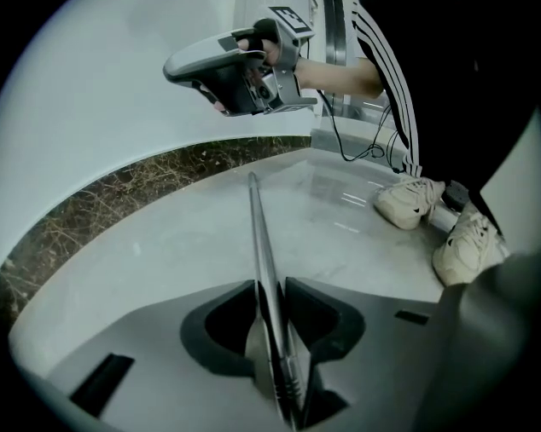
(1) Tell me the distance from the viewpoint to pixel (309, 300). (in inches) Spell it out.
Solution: three inches
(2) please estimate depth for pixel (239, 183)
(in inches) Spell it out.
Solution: thirteen inches
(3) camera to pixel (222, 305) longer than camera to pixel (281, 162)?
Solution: no
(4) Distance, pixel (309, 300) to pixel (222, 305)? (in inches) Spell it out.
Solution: two inches
